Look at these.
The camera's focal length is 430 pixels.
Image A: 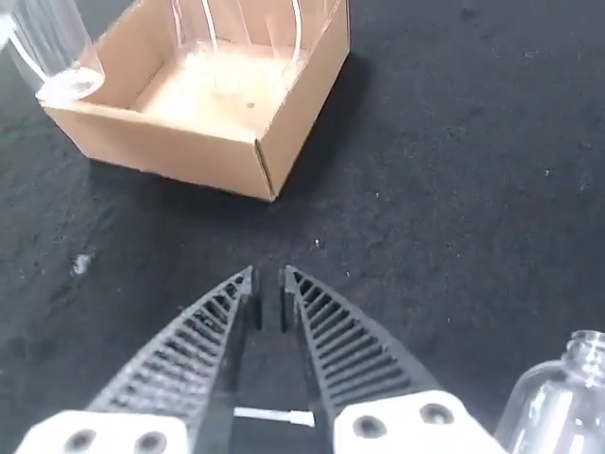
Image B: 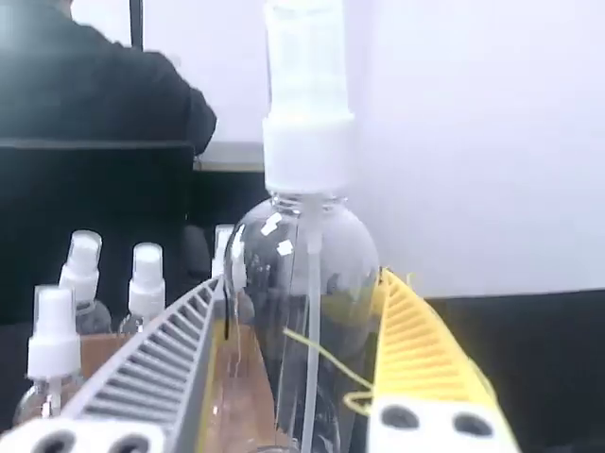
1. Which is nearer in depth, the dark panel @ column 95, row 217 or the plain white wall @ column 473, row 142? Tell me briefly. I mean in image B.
Going with the dark panel.
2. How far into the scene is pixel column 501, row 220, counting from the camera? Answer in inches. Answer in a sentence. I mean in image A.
That's 8.9 inches.
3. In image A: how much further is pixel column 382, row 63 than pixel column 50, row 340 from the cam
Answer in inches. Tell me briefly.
Roughly 3.2 inches farther from the camera.
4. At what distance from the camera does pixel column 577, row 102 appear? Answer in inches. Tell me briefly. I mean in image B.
Around 30.7 inches.
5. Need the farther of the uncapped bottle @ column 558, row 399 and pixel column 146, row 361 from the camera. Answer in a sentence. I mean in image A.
The uncapped bottle @ column 558, row 399, it's more distant.
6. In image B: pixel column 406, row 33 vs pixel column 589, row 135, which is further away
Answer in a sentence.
Pixel column 406, row 33 is farther.
